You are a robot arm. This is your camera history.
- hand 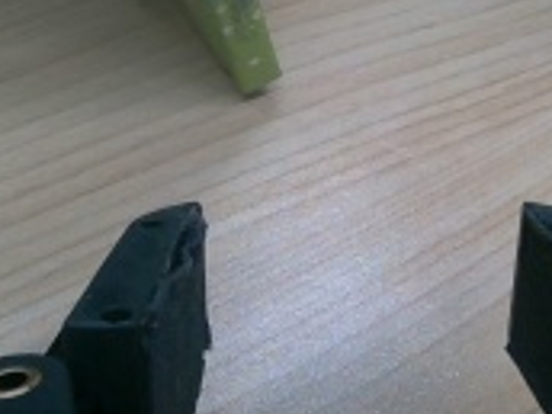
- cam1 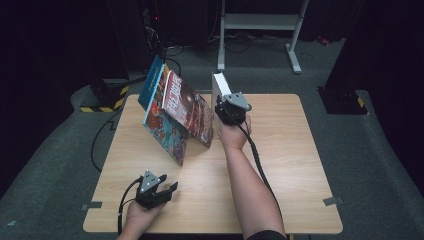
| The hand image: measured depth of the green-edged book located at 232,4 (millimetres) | 141 |
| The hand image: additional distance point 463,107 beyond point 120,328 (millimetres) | 99 |
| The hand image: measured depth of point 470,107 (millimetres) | 169 |
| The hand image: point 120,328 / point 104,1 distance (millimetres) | 141 |
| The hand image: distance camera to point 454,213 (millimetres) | 147 |
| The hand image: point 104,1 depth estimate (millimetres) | 190 |
